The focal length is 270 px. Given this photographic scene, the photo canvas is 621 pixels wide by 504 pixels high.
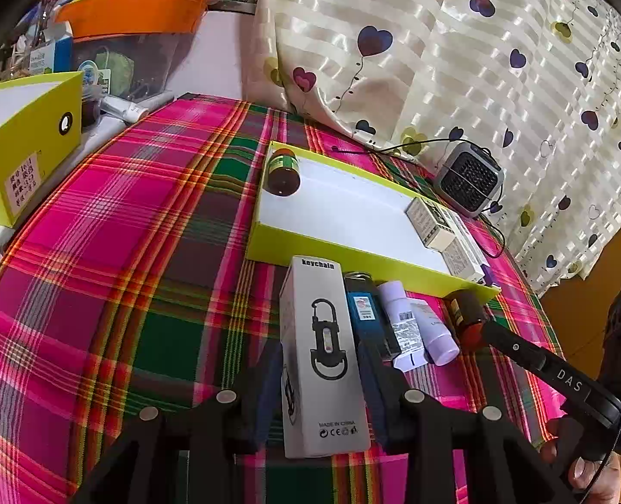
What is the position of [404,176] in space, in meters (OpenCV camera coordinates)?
(0.180, -0.149, 0.477)

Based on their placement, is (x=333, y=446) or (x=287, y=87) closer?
(x=333, y=446)

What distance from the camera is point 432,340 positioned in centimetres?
17.8

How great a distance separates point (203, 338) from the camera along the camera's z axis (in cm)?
13.7

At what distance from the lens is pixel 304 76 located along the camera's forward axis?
38.5 cm

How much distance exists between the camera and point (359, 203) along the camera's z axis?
1.002 ft

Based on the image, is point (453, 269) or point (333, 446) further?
point (453, 269)

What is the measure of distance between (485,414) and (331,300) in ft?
0.304

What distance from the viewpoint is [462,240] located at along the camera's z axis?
0.945ft

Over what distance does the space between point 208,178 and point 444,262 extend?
11.08 inches

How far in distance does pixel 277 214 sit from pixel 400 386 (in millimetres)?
187

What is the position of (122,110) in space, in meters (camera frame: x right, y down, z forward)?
(-0.280, -0.218, 0.278)

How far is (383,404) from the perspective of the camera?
0.071 metres

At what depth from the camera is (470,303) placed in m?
0.215

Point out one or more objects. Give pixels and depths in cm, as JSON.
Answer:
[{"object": "shallow tray", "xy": [359, 261], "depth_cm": 19.4}, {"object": "blue box", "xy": [364, 314], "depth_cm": 14.4}, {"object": "small brown bottle", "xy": [283, 172], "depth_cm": 24.0}, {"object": "pale tube", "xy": [435, 331], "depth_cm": 18.0}, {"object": "white bottle", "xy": [399, 323], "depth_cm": 17.8}, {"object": "white keychain box", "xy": [321, 353], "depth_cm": 11.1}]

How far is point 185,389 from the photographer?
113 millimetres

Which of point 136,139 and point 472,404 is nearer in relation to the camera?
point 472,404

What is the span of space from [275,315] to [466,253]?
0.753 feet
